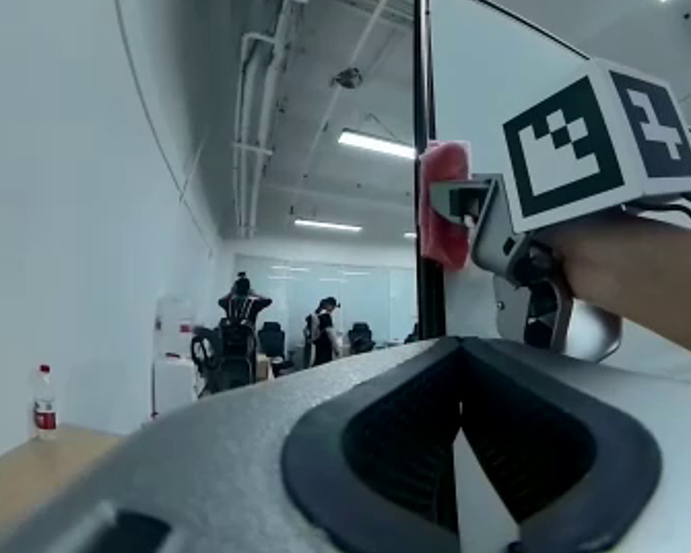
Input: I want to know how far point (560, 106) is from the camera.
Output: 0.099m
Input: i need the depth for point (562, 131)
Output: 0.101m
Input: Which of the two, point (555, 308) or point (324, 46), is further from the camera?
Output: point (324, 46)
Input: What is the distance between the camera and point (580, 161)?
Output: 0.096m
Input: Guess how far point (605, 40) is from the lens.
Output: 1.486m
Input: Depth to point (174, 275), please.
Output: 2.777m
